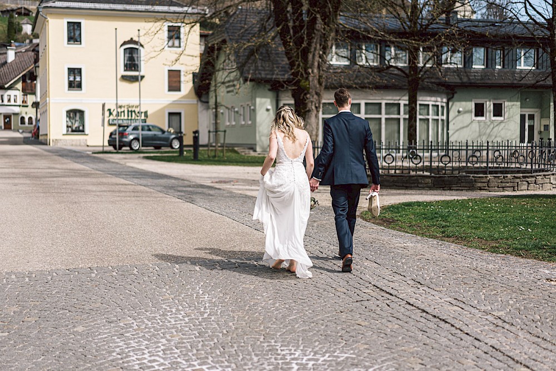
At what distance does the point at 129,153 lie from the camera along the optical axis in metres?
36.8

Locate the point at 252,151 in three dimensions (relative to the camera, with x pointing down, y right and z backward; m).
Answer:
(-1.72, -1.31, -36.47)

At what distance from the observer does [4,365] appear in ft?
14.3

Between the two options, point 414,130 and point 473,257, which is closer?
point 473,257

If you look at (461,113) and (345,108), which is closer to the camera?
(345,108)

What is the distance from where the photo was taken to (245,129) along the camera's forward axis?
3912cm

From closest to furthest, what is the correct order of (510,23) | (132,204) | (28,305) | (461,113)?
(28,305)
(132,204)
(510,23)
(461,113)

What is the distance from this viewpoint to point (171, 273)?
7.11m

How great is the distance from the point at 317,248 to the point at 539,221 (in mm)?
3946

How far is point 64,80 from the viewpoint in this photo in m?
50.3

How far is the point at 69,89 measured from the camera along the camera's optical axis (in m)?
50.5

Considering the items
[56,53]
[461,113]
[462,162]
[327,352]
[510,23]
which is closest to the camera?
[327,352]

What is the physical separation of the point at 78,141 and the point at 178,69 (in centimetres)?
897

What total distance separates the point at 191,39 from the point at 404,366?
50510mm

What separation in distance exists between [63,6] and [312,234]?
44.5m

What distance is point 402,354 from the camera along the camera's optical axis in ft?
14.8

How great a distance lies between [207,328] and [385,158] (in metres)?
12.6

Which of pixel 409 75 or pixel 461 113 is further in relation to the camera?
pixel 461 113

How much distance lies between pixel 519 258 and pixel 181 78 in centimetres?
4666

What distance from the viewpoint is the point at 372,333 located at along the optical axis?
502cm

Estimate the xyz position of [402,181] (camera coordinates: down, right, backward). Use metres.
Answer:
(-0.11, 2.97, -17.08)

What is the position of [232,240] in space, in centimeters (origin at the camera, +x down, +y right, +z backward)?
(71, -59, -925)

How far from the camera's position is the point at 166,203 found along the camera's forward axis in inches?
534
